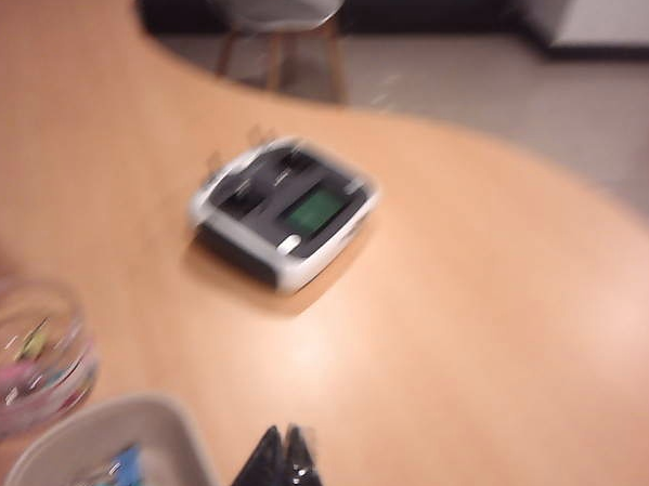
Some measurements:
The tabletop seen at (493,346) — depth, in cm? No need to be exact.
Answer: ~45 centimetres.
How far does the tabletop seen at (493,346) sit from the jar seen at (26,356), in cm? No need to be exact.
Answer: ~40 centimetres.
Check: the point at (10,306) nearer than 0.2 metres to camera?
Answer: No.
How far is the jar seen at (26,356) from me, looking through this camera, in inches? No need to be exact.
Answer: ~16 inches.
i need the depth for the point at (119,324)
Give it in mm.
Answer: ~442 millimetres.
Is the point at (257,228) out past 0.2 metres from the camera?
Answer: Yes.
